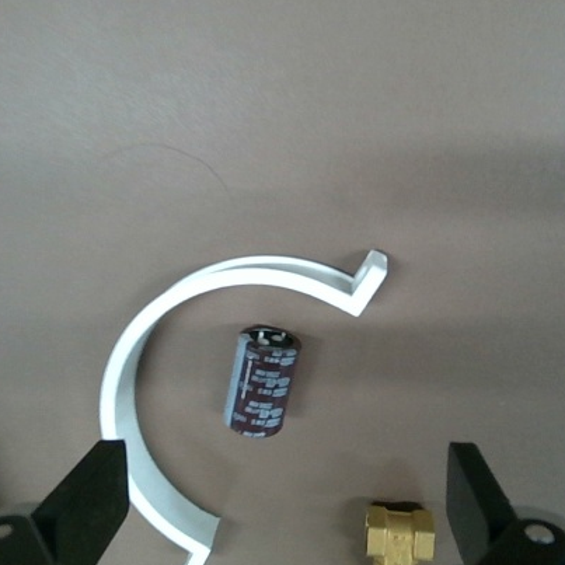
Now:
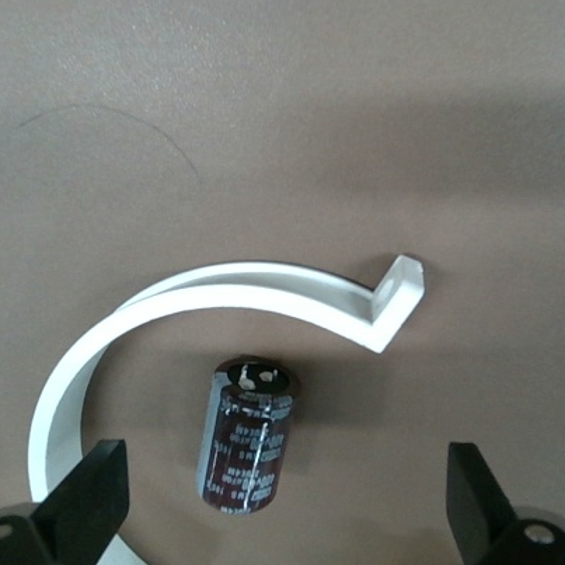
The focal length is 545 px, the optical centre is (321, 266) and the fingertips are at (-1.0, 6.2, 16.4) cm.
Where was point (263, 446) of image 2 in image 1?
[275, 385]
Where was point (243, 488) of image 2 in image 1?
[260, 417]
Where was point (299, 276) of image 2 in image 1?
[300, 265]
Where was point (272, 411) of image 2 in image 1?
[282, 358]
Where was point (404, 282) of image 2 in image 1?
[373, 267]
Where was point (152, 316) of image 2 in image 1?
[194, 293]
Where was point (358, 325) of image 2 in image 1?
[341, 297]
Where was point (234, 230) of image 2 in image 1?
[254, 233]
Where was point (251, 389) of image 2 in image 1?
[267, 344]
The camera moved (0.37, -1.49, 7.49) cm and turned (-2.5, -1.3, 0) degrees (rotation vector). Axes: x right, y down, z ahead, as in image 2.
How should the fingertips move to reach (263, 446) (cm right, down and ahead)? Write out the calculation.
In image 1: (275, 385)
Lens distortion: small
Without the rotation = (275, 385) rotated by (2.5, 1.3, 0) degrees = (288, 360)
Parallax in y = 360 - 446 = -86 px
Pixels from centre = 360 - 266 = 94 px
Depth = (focal length * move down - pixels from centre * move ahead) / parallax = (545 * (-1.49) - 94 * 7.49) / (-86) = (-812.05 - 704.06) / (-86) = -1516.11 / (-86) = 17.6 cm
Right of the camera = (x - centre x) * depth / focal length = (263 - 321) * 17.6 / 545 = -1.9 cm
Down from the camera = (y - centre y) * depth / focal length = (446 - 266) * 17.6 / 545 = 5.8 cm
From the fingertips = (right, down, depth) - fingertips = (-1.9, 5.8, 17.6) - (-1.0, 6.2, 16.4) = (-0.9, -0.4, 1.2) cm
If I closed now, would that point be between the fingertips? maybe
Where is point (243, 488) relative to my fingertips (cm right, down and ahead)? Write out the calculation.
In image 1: (260, 417)
Lens distortion: small
Without the rotation = (260, 417) rotated by (2.5, 1.3, 0) degrees = (273, 391)
Parallax in y = 391 - 488 = -97 px
Pixels from centre = 391 - 266 = 125 px
Depth = (focal length * move down - pixels from centre * move ahead) / parallax = (545 * (-1.49) - 125 * 7.49) / (-97) = (-812.05 - 936.25) / (-97) = -1748.3 / (-97) = 18.0 cm
Right of the camera = (x - centre x) * depth / focal length = (243 - 321) * 18.0 / 545 = -2.6 cm
Down from the camera = (y - centre y) * depth / focal length = (488 - 266) * 18.0 / 545 = 7.3 cm
From the fingertips = (right, down, depth) - fingertips = (-2.6, 7.3, 18.0) - (-1.0, 6.2, 16.4) = (-1.6, 1.1, 1.6) cm
If I closed now, would that point be between the fingertips? maybe
